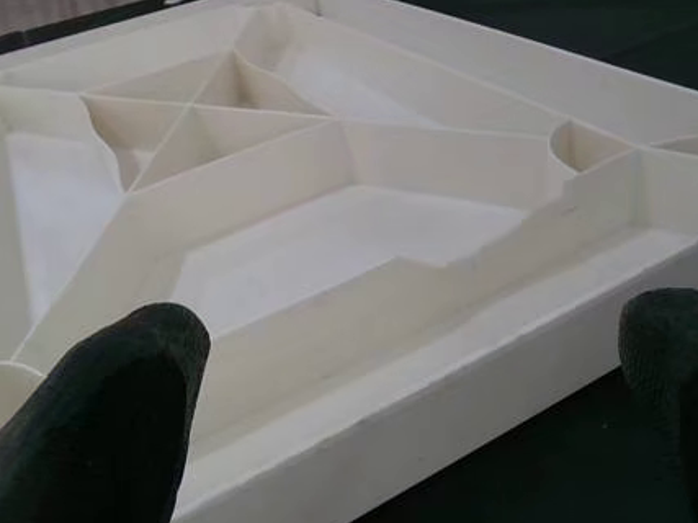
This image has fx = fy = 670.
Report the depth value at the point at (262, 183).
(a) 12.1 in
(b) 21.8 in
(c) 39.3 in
(a) 12.1 in
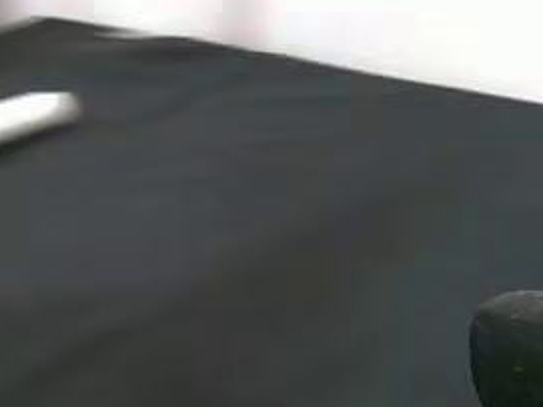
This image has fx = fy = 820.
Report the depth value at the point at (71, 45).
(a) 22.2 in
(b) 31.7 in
(b) 31.7 in
